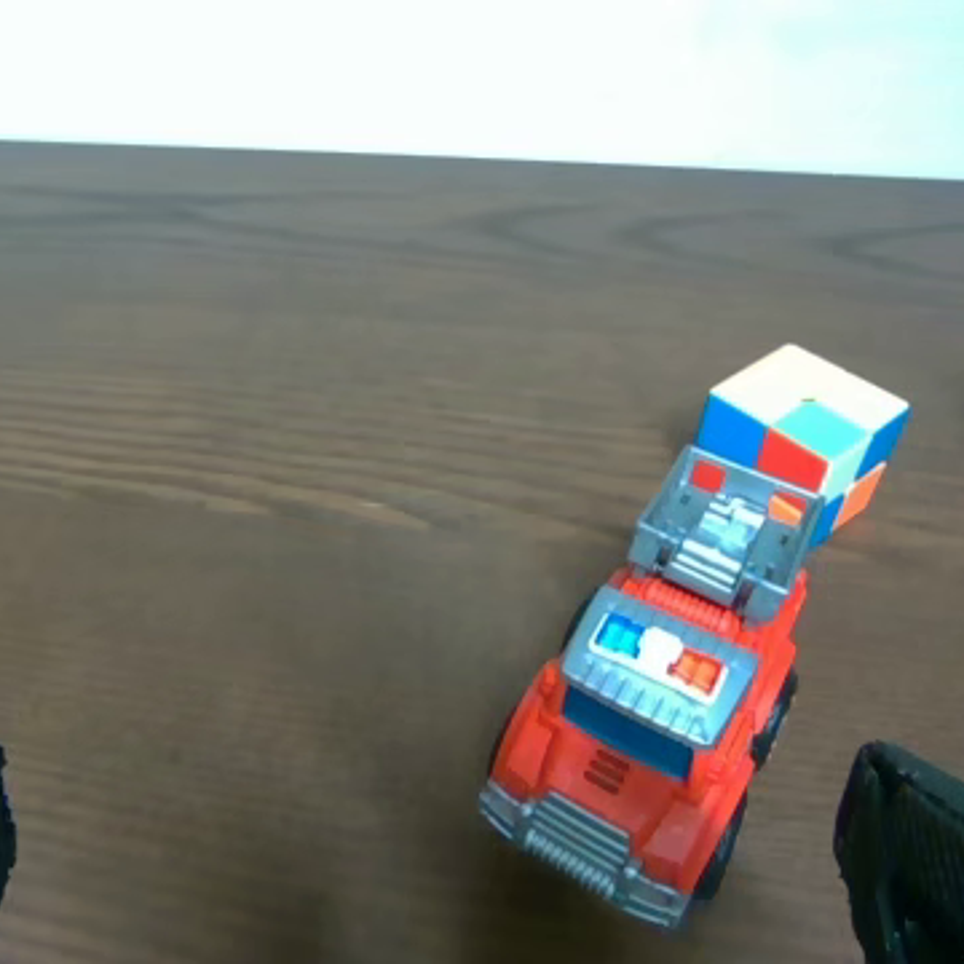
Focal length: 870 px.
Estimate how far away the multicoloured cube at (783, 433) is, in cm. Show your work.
Actual size ≈ 6.8 cm
Endpoints: (709, 397), (877, 480)
Size in the image = √((877 - 709)² + (480 - 397)²) = 187 px
Depth = focal length · actual size / size in the image = 870 · 6.8 / 187 = 31.6 cm
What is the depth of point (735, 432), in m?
0.304
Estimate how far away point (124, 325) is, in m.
0.437
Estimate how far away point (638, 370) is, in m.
0.401
